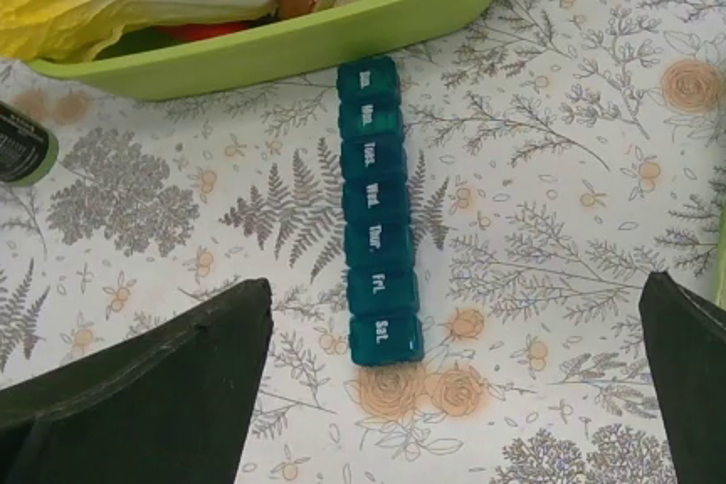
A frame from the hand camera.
Width across the organiser at 378,242, please.
A. 20 millimeters
B. 40 millimeters
C. 56 millimeters
D. 28 millimeters
B
What's the camera's distance to the organiser at 378,242?
A. 987 millimeters
B. 624 millimeters
C. 395 millimeters
C
